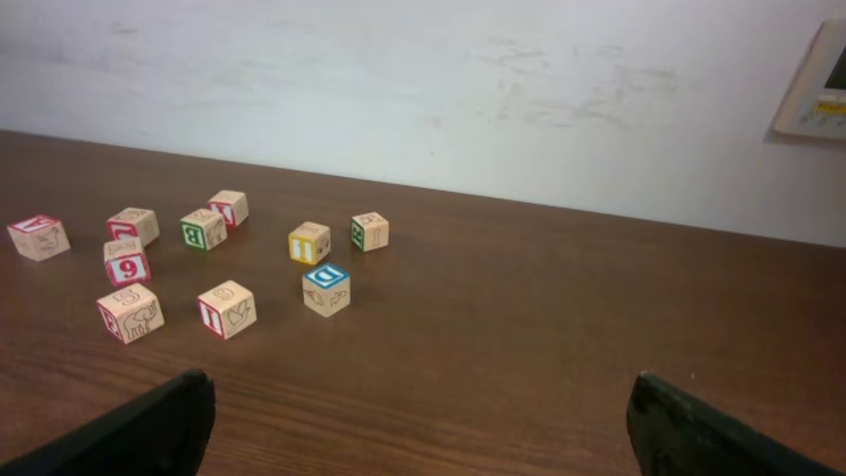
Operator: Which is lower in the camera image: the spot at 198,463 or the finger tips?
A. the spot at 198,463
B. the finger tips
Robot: A
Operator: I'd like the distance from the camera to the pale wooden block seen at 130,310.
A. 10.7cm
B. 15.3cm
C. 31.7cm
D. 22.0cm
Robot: C
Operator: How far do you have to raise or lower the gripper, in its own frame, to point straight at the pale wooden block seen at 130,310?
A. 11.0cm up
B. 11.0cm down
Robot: B
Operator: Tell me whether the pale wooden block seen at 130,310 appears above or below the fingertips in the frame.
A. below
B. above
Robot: B
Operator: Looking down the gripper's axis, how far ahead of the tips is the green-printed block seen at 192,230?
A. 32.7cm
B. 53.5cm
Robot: A
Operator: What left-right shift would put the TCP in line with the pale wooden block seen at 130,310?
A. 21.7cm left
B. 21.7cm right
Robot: A
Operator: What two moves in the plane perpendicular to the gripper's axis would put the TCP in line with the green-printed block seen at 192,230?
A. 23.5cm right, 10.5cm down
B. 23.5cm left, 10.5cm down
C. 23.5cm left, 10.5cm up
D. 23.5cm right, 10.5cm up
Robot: B
